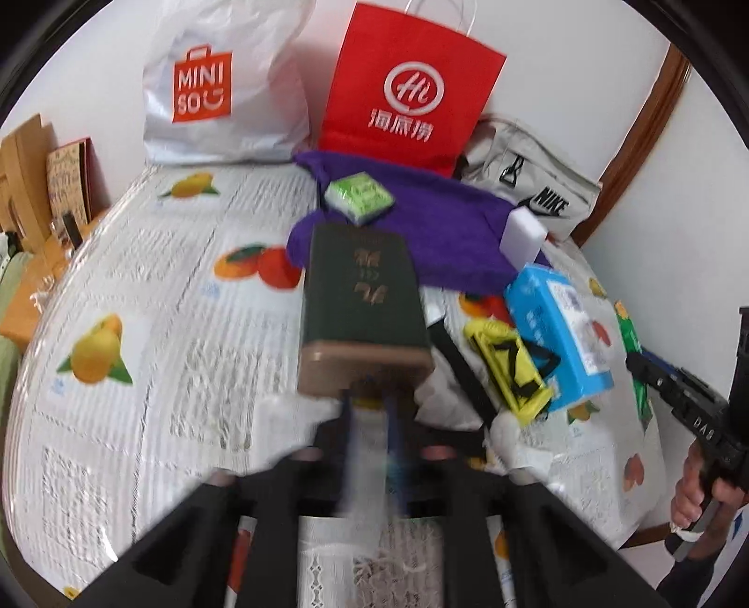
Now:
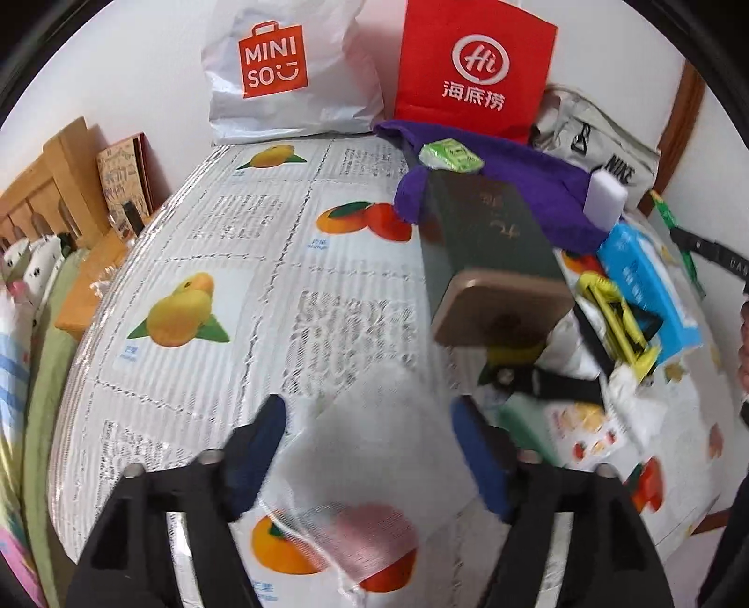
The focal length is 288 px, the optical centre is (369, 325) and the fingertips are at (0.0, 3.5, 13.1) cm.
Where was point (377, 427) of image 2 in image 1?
[245, 469]
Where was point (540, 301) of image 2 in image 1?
[396, 367]
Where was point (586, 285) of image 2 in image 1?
[470, 334]
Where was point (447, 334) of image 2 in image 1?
[309, 389]
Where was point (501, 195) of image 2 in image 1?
[380, 251]
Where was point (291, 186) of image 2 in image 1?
[200, 223]
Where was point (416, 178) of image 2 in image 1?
[310, 222]
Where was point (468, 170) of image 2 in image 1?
[371, 211]
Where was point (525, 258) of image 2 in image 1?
[383, 327]
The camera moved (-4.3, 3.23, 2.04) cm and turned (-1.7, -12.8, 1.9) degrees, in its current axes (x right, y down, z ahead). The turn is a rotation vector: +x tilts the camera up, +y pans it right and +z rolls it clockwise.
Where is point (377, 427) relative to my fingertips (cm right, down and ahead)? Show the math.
Match in image 1: (245, 469)
Lens distortion: too large to triangulate
Depth by eye ≈ 14.8 cm
Right of the camera ≈ 0.4 cm
Down from the camera ≈ 5.5 cm
From the fingertips = (right, down, depth) − fingertips = (0.4, 5.5, 14.8) − (0.0, 3.5, 13.1) = (0.4, 2.0, 1.7) cm
Is that point where the fingertips would close? no
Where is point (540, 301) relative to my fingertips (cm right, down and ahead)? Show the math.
Match in image 1: (396, 367)
Lens distortion: too large to triangulate
Depth by eye ≈ 13.9 cm
Right of the camera ≈ 9.4 cm
Down from the camera ≈ -1.3 cm
From the fingertips = (right, down, depth) − fingertips = (9.4, -1.3, 13.9) − (0.0, 3.5, 13.1) = (9.4, -4.8, 0.8) cm
Is that point where the fingertips would close? no
